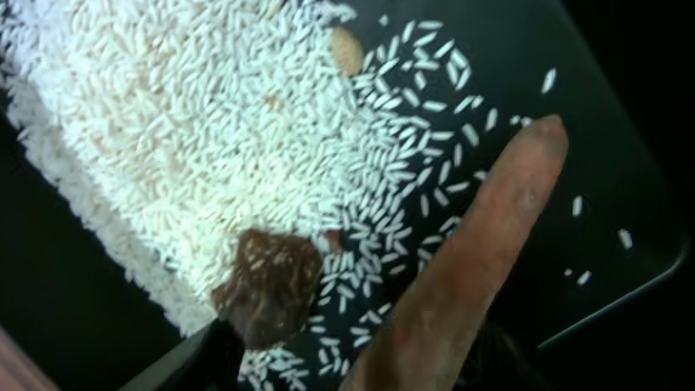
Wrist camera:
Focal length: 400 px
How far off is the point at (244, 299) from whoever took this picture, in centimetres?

Somewhere near 12 centimetres.

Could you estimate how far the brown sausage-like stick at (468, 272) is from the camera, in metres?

Roughly 0.10 metres from the viewpoint.

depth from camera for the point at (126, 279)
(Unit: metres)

I'd say 0.14 metres.

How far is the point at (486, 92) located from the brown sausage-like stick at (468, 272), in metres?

Straight line: 0.06 metres.

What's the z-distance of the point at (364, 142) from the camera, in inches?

Roughly 5 inches from the viewpoint.

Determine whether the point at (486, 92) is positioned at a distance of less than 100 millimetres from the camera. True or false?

False

